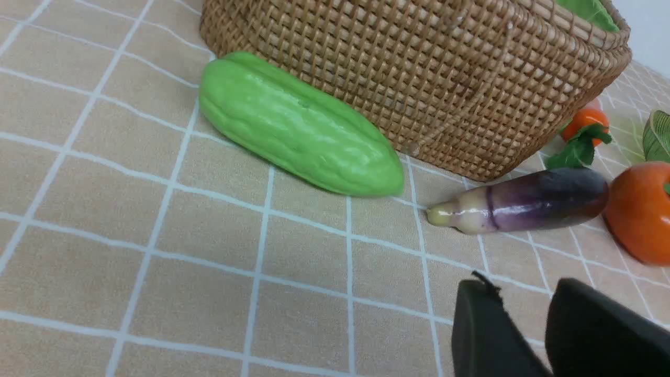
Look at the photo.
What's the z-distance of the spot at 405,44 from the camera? 26.5 cm
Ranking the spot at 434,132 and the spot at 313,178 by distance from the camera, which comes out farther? the spot at 434,132
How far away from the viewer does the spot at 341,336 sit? 22.1 cm
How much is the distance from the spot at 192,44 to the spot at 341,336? 20.9 cm
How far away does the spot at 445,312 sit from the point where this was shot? 26.1 cm
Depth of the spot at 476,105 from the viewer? 29.5 cm
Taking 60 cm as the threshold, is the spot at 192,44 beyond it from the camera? no
